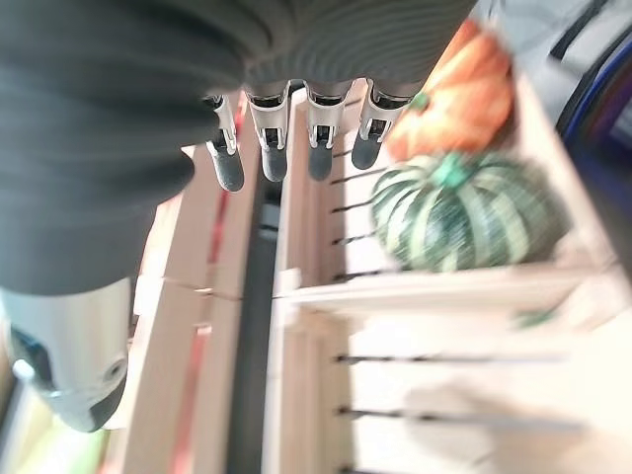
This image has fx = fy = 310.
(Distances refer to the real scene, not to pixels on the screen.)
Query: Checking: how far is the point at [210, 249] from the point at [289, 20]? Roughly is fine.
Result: 0.42 meters
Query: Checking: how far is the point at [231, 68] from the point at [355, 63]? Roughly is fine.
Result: 0.04 meters
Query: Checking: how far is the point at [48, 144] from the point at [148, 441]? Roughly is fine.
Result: 0.38 meters
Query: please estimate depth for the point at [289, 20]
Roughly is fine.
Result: 0.06 meters
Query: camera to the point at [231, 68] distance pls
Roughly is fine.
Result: 0.06 meters
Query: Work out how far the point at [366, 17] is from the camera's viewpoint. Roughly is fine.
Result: 0.07 meters
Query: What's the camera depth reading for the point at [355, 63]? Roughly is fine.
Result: 0.09 meters
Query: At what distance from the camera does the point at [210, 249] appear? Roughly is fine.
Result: 0.46 meters
